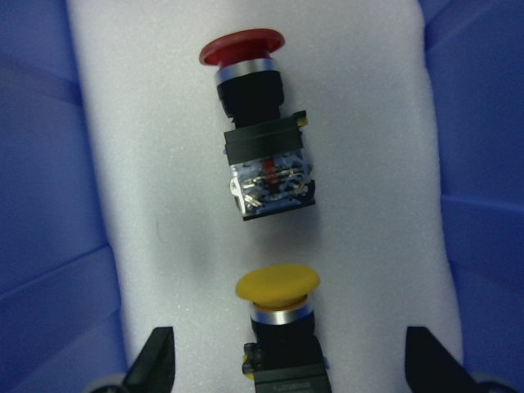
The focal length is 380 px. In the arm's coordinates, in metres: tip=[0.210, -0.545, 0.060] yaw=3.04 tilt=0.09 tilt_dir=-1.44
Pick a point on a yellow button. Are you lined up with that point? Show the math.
Yellow button: at (275, 286)
Spot straight below the gripper: (292, 328)
Error right in the picture ≈ -0.007 m
Error up in the picture ≈ 0.017 m
Picture right, in the arm's axes = (cos(yaw), sin(yaw)) = (cos(3.04), sin(3.04)) = (-0.995, 0.101)
Picture up, in the arm's axes = (-sin(yaw), cos(yaw)) = (-0.101, -0.995)
Move = error right × picture right + error up × picture up = -0.007 × (-0.995, 0.101) + 0.017 × (-0.101, -0.995) = (0.005, -0.018) m
Target = tip + move = (0.210, -0.545) + (0.005, -0.018) = (0.215, -0.563) m
Length of the move = √(0.005² + (-0.018)²) = 0.019 m
Lined up (within 0.02 m)? 0.019 < 0.02, so yes
